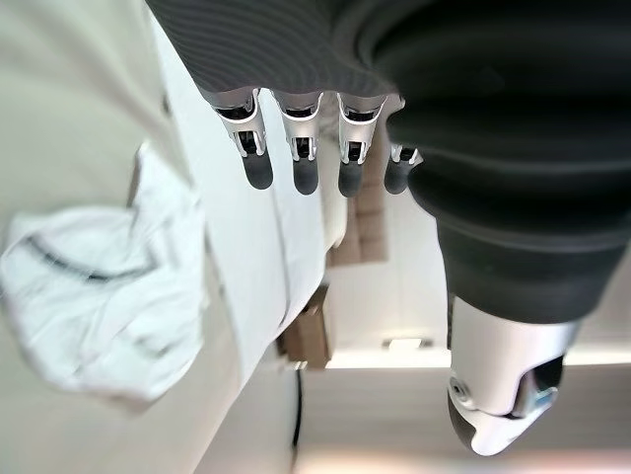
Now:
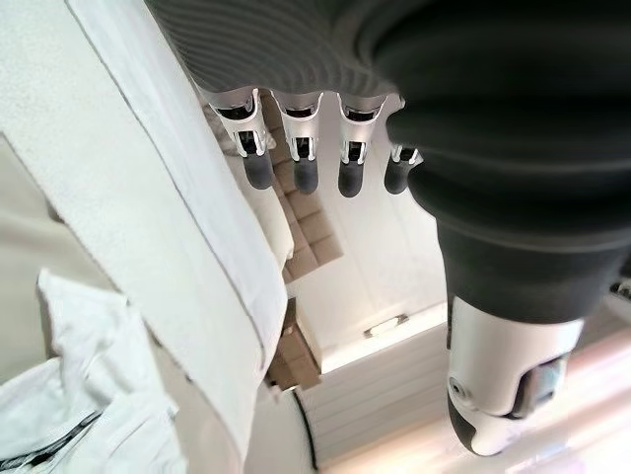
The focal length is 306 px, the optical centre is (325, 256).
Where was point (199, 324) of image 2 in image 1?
[243, 253]
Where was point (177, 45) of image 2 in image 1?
on the gripper
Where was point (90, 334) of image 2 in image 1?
[162, 209]
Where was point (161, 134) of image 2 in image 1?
hidden
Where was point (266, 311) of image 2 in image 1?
[302, 274]
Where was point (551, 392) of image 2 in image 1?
on the gripper
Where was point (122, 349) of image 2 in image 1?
[181, 234]
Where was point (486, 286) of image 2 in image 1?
on the gripper
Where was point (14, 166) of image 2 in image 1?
[149, 54]
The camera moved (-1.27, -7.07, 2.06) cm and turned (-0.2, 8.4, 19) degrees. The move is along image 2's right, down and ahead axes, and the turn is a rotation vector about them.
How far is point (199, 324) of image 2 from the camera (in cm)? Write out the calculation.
Same point in image 1: (243, 253)
Lens distortion: small
Corrected for the turn = (243, 253) rotated by (0.2, -8.4, -19) degrees = (197, 288)
Parallax in y = 288 − 324 = -36 px
Pixels from centre = 288 − 256 = 32 px
Depth = (focal length × move down − pixels from centre × move ahead) / parallax = (306 × (-7.07) − 32 × 2.06) / (-36) = (-2163.42 − 65.92) / (-36) = -2229.34 / (-36) = 61.9 cm
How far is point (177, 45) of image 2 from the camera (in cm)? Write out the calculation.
Same point in image 1: it moves with the camera, so can't triangulate
Depth ≈ 8.0 cm
